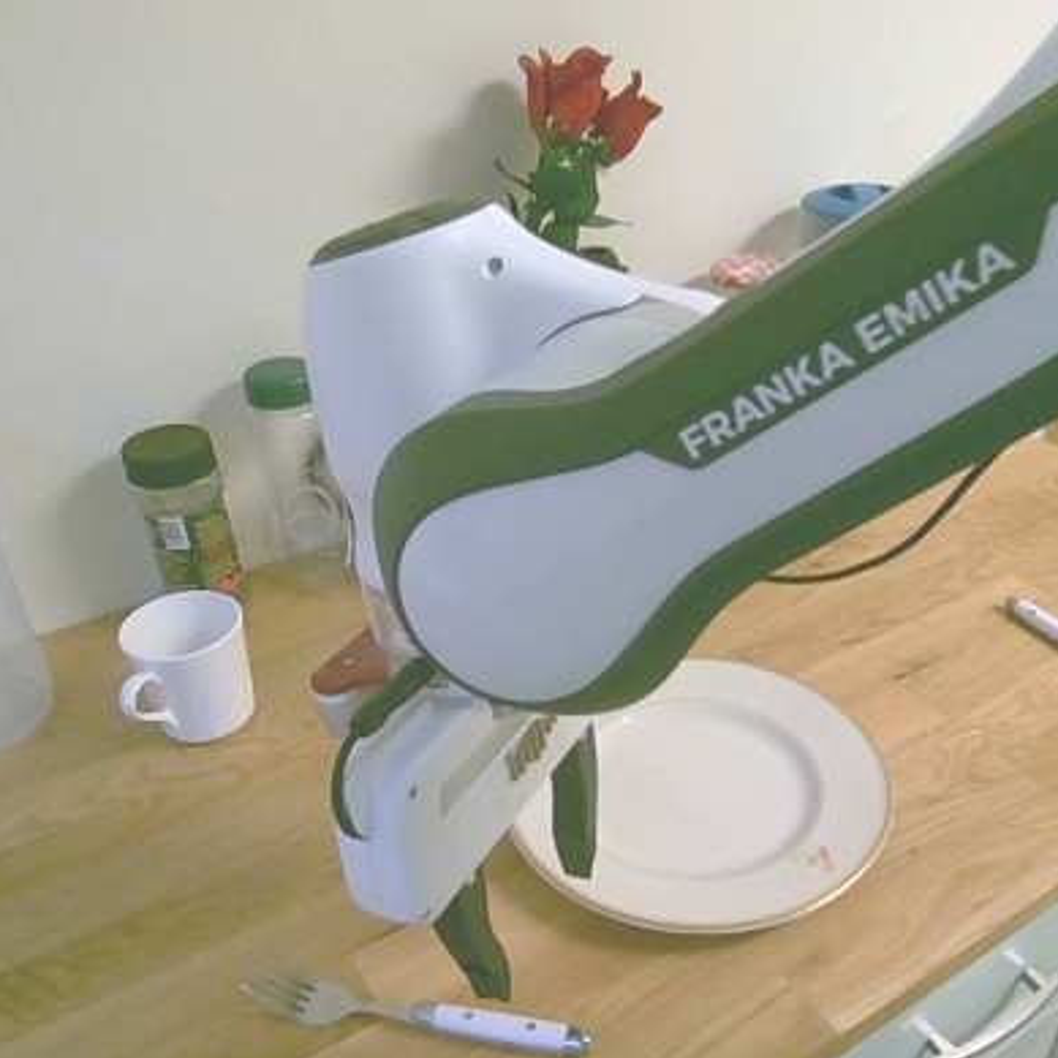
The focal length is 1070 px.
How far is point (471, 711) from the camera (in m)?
0.436
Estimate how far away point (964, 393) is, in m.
0.236
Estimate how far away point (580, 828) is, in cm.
56.6
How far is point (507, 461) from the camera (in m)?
0.270
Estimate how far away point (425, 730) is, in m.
0.417
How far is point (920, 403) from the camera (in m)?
0.239
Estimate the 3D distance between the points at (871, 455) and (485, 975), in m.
0.357
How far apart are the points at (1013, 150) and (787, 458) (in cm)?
7.7
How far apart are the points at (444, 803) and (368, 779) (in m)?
0.040
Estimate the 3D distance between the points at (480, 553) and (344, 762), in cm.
14.7
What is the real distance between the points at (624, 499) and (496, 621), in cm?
4.9
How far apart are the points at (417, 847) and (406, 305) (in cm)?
20.1
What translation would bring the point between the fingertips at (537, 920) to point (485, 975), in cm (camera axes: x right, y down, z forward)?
-2.3, 1.6, -4.2
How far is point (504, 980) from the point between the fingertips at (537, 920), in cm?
5.1
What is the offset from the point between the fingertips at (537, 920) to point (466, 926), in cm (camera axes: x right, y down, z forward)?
-2.8, -1.6, -7.1
